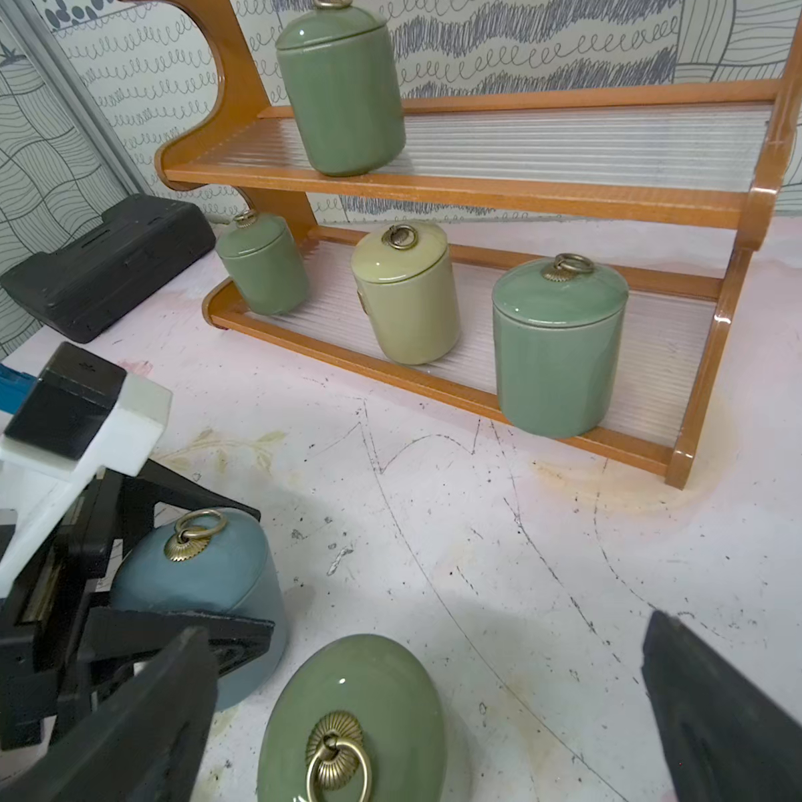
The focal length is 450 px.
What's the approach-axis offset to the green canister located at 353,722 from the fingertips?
About 3.6 cm, forward only.
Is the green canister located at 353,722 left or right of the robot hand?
The green canister located at 353,722? left.
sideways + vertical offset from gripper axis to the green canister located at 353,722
The gripper should go 2.8 cm to the left and 9.0 cm down.
